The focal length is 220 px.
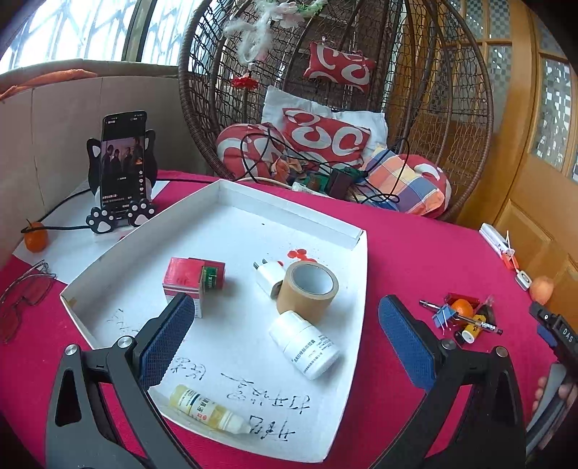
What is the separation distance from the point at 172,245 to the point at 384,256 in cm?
32.3

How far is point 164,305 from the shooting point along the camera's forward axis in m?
0.190

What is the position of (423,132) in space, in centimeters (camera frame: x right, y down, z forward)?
(59.0, -44.6, 74.7)

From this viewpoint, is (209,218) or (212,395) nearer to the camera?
(212,395)

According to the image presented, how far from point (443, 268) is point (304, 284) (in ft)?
1.041

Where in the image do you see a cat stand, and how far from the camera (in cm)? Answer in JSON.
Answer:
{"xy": [141, 213], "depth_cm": 25.2}

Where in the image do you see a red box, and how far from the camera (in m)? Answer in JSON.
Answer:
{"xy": [182, 280], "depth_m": 0.166}

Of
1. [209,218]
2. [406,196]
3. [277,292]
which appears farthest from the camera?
[406,196]

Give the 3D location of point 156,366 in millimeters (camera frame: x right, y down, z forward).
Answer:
(-49, 49, 62)

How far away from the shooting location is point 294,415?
0.135 metres

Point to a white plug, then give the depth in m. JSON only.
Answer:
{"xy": [269, 276], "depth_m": 0.225}

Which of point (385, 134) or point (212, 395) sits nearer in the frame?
point (212, 395)

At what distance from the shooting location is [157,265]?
22.7 centimetres

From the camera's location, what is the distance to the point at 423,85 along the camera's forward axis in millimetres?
711

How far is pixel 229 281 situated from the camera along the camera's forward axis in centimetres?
23.8

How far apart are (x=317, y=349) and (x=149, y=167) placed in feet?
1.127

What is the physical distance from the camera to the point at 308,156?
0.788 meters

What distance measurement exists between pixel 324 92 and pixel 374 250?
903 mm

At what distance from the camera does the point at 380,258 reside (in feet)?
1.106

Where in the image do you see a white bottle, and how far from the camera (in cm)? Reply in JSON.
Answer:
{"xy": [305, 343], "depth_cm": 16.0}

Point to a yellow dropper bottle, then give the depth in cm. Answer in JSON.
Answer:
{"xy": [206, 411], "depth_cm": 11.3}

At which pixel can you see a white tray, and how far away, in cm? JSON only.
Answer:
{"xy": [108, 260], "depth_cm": 17.7}

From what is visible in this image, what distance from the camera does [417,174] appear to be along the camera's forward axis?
56.3 centimetres
